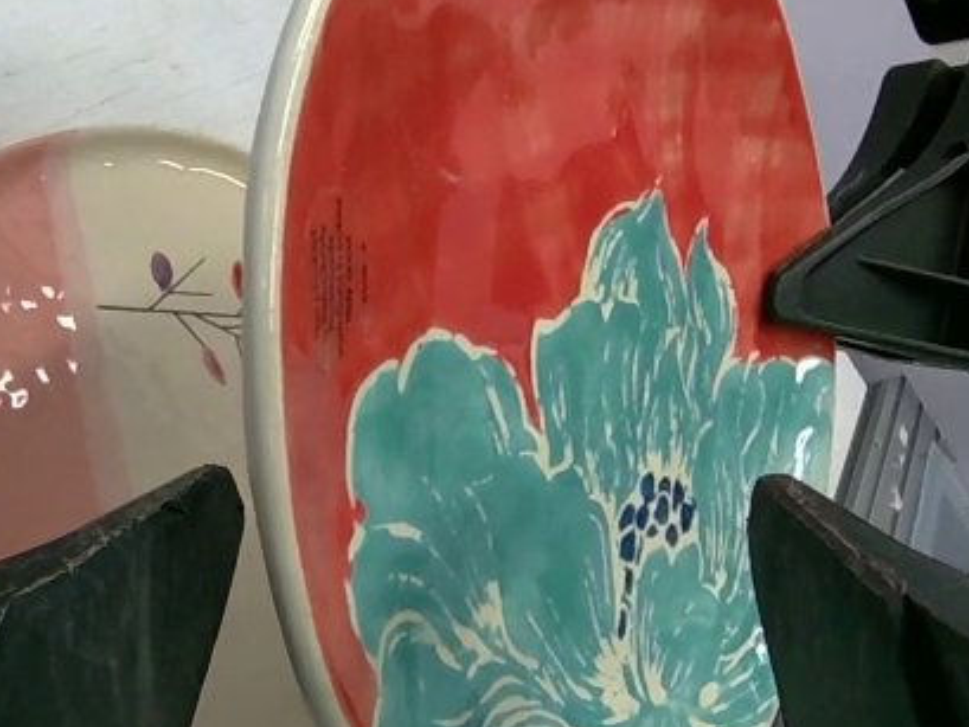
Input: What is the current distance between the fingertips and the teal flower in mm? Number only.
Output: 35
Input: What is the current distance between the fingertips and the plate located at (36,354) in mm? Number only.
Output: 164
